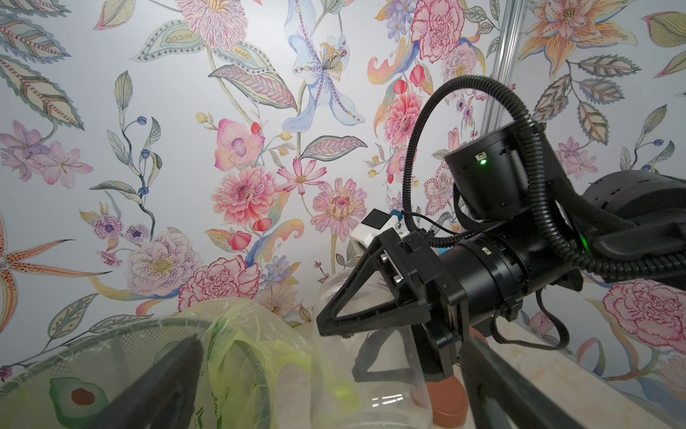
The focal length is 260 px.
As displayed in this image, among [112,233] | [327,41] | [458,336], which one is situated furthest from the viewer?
[327,41]

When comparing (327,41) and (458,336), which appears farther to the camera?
(327,41)

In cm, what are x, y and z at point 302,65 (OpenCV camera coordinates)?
(-7.8, -26.6, 48.6)

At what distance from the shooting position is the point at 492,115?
0.78 metres

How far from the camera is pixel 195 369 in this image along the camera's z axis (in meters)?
0.09

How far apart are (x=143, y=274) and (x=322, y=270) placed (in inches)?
14.34

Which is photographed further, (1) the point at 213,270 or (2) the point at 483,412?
(1) the point at 213,270

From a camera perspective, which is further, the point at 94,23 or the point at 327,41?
the point at 327,41

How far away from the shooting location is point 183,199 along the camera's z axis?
45.3 centimetres

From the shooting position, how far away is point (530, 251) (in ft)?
0.64

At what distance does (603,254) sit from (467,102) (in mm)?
674

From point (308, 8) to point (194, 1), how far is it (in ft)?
0.62

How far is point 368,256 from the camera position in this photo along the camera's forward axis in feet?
0.66

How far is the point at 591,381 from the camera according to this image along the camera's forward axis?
1.945ft

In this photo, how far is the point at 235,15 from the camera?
1.344ft

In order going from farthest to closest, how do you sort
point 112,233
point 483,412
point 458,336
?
point 112,233 → point 458,336 → point 483,412

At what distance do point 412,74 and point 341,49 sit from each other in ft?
0.64

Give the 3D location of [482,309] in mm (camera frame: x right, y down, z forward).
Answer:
(98, 62, 192)

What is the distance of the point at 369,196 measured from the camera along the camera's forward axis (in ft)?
2.17

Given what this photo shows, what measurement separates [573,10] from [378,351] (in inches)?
33.16

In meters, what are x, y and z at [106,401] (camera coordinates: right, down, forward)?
(-0.242, 0.177, 0.265)

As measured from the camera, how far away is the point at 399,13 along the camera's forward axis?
0.55 metres

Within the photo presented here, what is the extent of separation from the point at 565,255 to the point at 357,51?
1.650 ft
